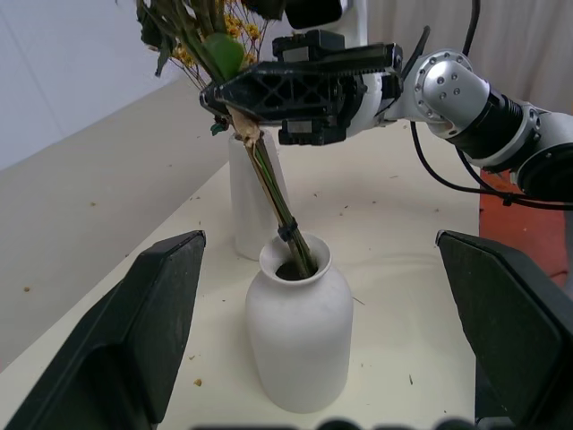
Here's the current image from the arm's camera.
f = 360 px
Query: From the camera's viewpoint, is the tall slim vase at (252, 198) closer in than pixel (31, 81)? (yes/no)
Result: yes
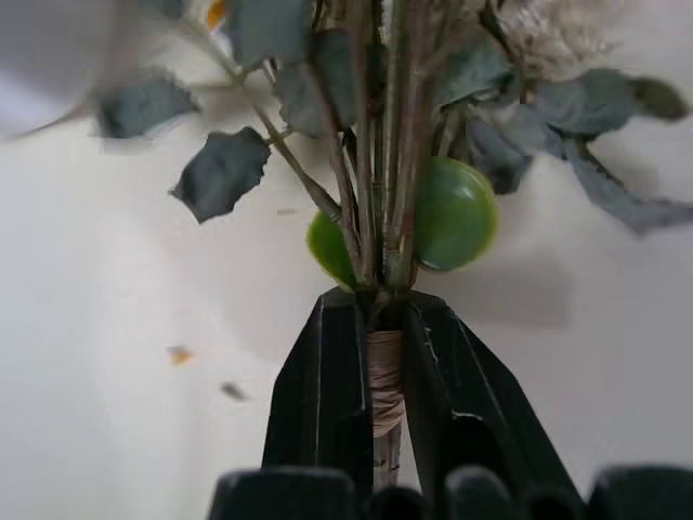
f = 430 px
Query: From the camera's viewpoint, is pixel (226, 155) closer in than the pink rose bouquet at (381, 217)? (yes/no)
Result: no
